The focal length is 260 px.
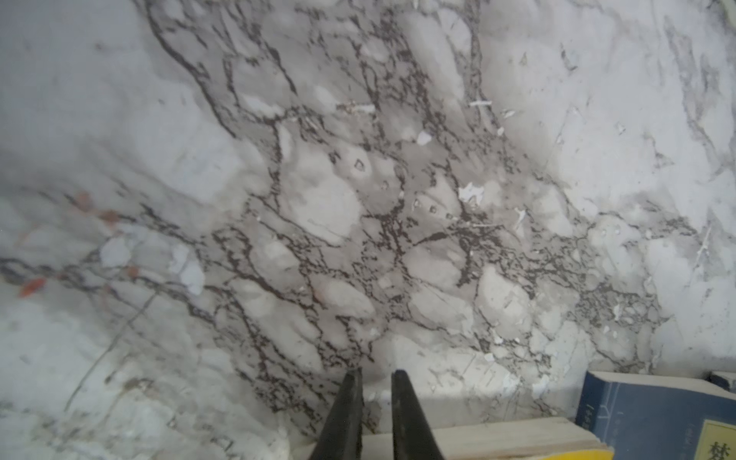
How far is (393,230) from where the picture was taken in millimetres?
98

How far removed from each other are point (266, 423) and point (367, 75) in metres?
0.118

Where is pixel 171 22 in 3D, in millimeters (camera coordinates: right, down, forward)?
(-55, -55, 71)

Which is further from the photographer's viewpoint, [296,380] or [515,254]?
[515,254]

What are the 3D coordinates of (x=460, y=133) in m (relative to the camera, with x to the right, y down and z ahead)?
(0.036, -0.038, 0.104)

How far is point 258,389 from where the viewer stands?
0.285ft

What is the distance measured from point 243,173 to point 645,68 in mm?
205

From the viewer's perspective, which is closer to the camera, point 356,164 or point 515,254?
point 356,164

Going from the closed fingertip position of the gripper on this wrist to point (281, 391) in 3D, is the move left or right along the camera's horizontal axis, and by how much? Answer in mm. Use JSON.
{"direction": "left", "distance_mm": 31}

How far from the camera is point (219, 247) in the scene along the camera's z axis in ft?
0.262

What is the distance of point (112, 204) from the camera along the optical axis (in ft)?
0.232

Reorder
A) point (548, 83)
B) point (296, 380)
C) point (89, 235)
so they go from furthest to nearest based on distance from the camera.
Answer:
1. point (548, 83)
2. point (296, 380)
3. point (89, 235)

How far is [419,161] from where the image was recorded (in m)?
0.099

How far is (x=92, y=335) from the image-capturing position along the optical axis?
7.1 centimetres

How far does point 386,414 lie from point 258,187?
0.094m

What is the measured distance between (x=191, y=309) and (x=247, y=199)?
35 millimetres

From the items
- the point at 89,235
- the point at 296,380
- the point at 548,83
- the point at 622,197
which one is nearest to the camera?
the point at 89,235

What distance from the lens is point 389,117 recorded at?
0.094m

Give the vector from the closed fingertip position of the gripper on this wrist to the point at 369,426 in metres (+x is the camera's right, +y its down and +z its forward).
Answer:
(0.000, 0.021, 0.006)

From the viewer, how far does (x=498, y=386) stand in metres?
0.122

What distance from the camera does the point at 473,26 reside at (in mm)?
102

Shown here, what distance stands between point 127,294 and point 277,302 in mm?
40

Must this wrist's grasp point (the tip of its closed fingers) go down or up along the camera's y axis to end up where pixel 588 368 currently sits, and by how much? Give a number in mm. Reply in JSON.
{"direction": "down", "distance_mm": 19}

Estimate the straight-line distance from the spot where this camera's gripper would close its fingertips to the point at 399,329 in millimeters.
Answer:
20

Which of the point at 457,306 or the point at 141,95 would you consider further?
the point at 457,306

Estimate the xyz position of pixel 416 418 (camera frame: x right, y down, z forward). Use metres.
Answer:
(0.013, 0.048, 0.071)

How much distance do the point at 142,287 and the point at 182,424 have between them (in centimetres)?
4.2
